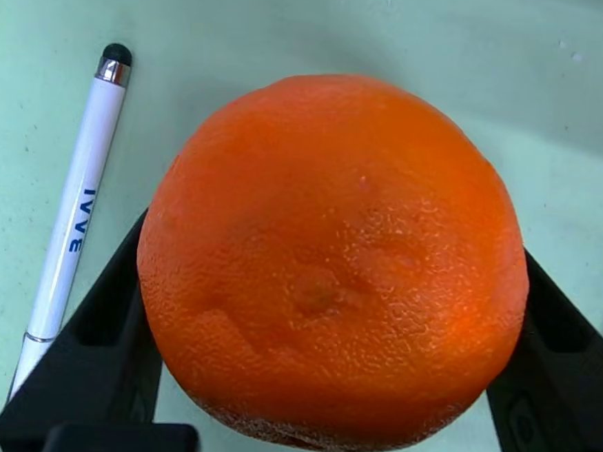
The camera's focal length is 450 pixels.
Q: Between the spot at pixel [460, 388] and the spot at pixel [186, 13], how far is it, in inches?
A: 4.8 inches
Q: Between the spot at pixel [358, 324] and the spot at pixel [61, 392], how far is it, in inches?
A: 1.9 inches
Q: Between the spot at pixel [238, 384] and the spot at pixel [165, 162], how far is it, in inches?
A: 3.4 inches
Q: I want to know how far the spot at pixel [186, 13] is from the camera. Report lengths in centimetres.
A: 13.1 centimetres
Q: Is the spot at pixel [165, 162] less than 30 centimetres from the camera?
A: yes
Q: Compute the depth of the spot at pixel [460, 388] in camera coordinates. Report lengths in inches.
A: 2.9 inches
